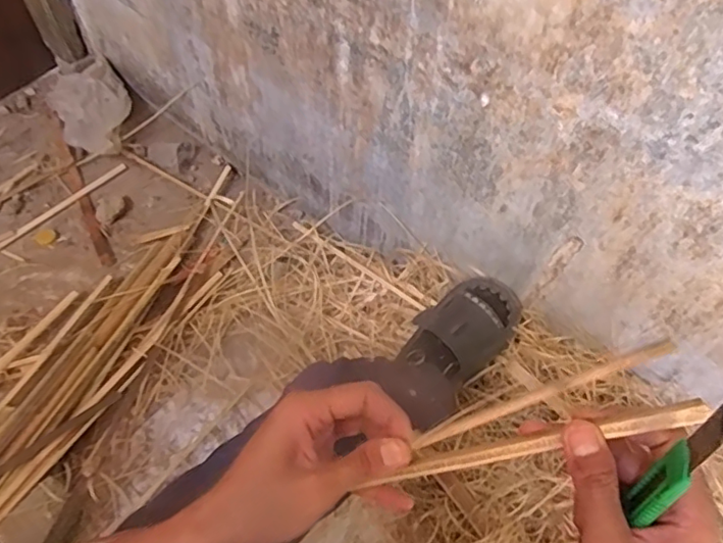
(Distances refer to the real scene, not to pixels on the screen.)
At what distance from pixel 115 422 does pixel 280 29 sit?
691mm

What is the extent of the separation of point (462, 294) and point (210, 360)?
47.0 centimetres

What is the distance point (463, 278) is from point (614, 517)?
70.1 cm

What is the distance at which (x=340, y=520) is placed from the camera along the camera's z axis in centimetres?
91.4

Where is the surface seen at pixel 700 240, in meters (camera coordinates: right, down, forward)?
(0.384, -0.035, 0.635)

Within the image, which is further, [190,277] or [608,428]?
[190,277]

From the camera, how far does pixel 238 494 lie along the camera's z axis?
0.347 metres

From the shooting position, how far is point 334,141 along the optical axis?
97.6 centimetres

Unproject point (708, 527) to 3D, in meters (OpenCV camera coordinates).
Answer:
(0.171, 0.126, 0.280)

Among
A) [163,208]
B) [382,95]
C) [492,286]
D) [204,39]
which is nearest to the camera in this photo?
[382,95]

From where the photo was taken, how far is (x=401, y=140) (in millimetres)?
859

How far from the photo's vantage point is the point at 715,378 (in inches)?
29.74

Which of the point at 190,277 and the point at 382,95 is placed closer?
the point at 382,95

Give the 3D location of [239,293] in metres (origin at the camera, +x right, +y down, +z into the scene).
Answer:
(-0.231, 0.041, 1.090)

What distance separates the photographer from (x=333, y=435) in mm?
397

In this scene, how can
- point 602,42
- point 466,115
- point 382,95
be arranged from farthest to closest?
point 382,95 > point 466,115 > point 602,42

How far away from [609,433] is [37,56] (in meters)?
1.520

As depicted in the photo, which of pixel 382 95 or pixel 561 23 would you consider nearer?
pixel 561 23

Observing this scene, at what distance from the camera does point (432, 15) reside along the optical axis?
669 mm

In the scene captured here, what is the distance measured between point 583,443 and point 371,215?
0.796 metres

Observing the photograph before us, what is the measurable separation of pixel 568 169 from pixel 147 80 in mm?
1017

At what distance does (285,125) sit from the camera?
1052 millimetres

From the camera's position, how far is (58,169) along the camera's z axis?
1.259 meters
